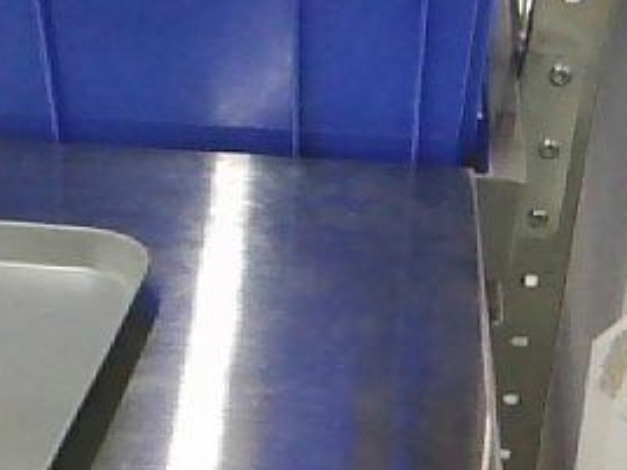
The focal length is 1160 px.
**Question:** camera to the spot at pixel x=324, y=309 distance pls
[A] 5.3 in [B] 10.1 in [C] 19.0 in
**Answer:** C

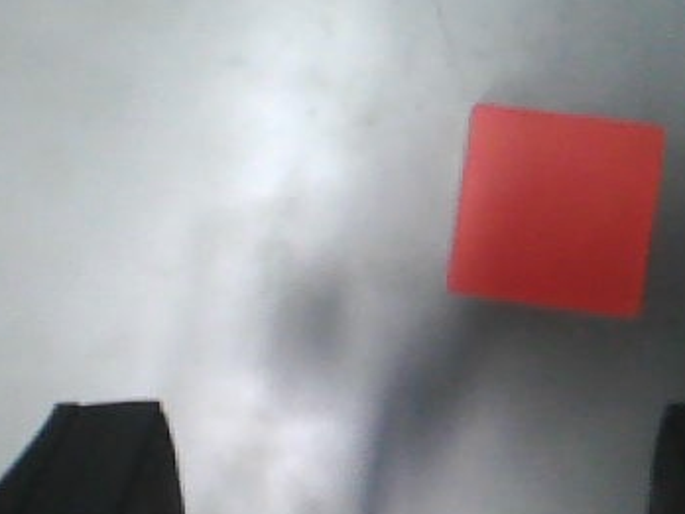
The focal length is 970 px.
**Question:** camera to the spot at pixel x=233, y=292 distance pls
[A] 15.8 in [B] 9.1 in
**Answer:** B

